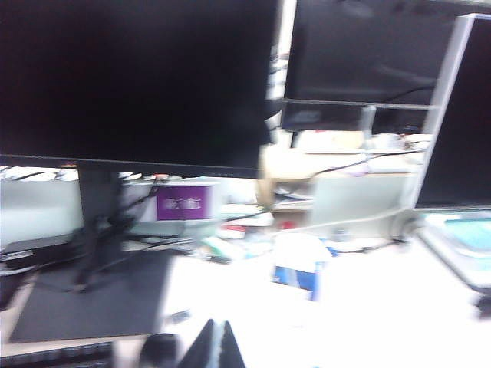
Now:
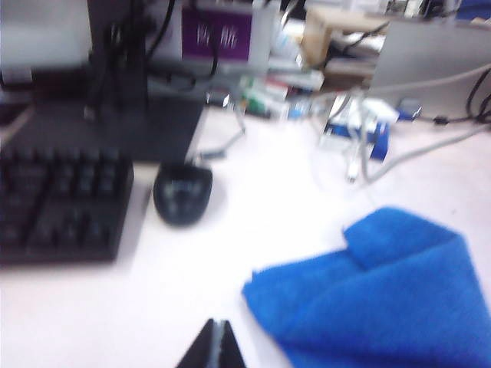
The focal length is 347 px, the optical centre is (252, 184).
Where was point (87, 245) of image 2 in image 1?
out of view
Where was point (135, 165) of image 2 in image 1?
[119, 338]
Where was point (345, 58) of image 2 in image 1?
[289, 199]
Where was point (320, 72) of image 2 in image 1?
[269, 213]
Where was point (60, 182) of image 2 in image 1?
out of view
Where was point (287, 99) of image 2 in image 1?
[243, 238]
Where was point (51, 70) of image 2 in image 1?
[47, 246]
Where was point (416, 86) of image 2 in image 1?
[345, 221]
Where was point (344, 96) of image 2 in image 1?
[290, 232]
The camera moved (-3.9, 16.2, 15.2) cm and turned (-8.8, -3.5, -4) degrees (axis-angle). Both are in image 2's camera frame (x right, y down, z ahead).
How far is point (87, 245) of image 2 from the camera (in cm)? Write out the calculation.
In image 1: out of view, so can't triangulate
Depth by eye ≈ 29.0 cm
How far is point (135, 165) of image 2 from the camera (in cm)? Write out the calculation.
In image 1: (119, 338)
Lens distortion: small
Without the rotation = (119, 338) rotated by (8.8, 3.5, 4) degrees = (141, 267)
Disparity in y = 267 - 165 = 102 px
Pixels from centre = 267 - 184 = 83 px
Depth = (focal length * move down - pixels from centre * move ahead) / disparity = (347 * 16.2 - 83 * 15.2) / 102 = (5621.4 - 1261.6) / 102 = 4359.8 / 102 = 42.7 cm
